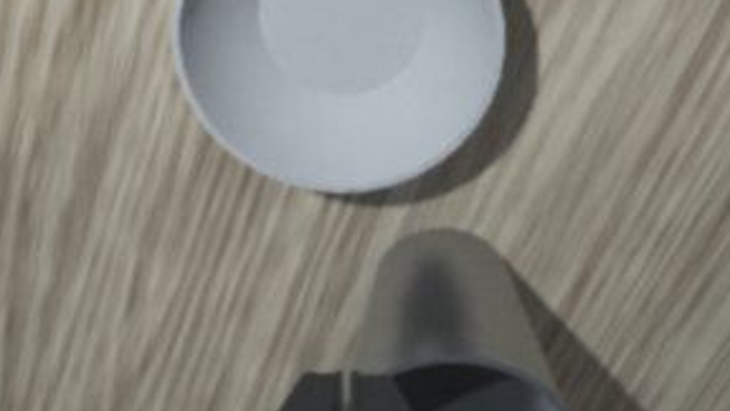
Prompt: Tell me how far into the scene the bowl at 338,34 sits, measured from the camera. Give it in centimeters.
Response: 38.7 cm.

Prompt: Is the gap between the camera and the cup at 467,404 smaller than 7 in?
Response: No.

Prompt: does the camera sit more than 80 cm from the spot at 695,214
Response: No.

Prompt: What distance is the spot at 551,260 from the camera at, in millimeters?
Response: 445 mm.

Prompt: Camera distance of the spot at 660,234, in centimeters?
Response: 43.6 cm.

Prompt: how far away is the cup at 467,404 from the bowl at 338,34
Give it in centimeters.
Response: 17.4 cm.

